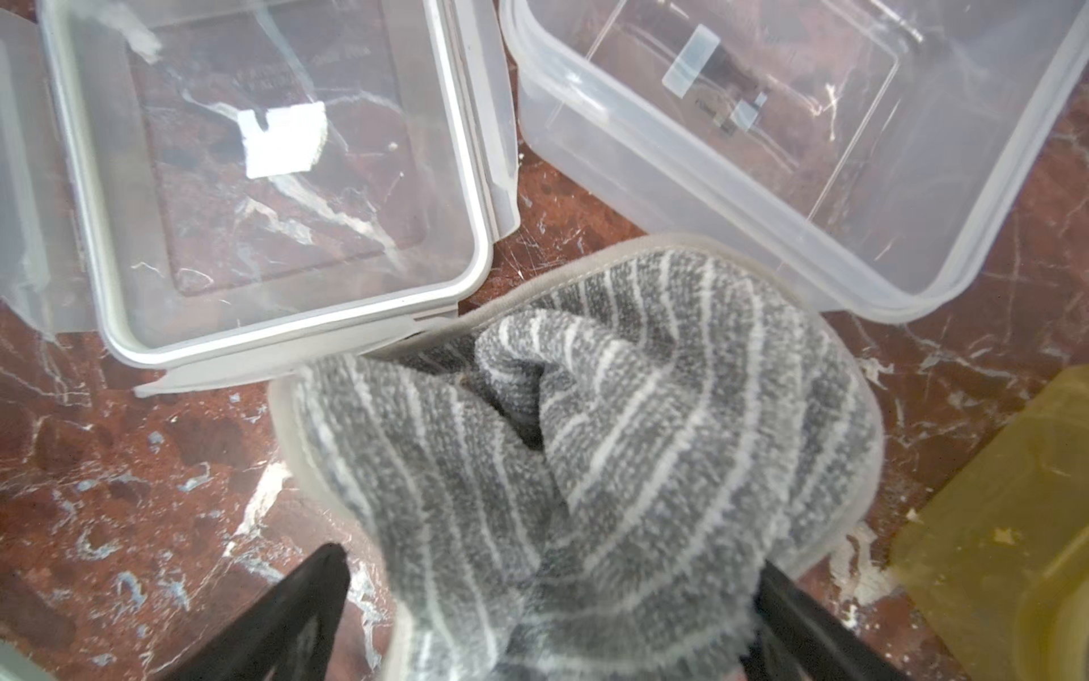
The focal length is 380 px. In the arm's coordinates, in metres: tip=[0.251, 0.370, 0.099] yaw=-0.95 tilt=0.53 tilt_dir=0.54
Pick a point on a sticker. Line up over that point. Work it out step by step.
Sticker: at (693, 58)
Spot straight below the gripper: (524, 469)
Offset right in the picture ≈ 0.082 m
Offset up in the picture ≈ 0.189 m
Picture right, in the arm's axes = (cos(yaw), sin(yaw)) = (cos(-0.95), sin(-0.95)) = (0.582, -0.813)
Picture up, in the arm's axes = (-sin(yaw), cos(yaw)) = (0.813, 0.582)
Move = offset right × picture right + offset up × picture up = 0.082 × (0.582, -0.813) + 0.189 × (0.813, 0.582) = (0.201, 0.043) m
Goal = tip + move = (0.251, 0.370) + (0.201, 0.043) = (0.452, 0.413) m
Distance to move = √(0.201² + 0.043²) = 0.206 m
Lined up before the move (within 0.02 m)? 0.206 ≥ 0.02, so no
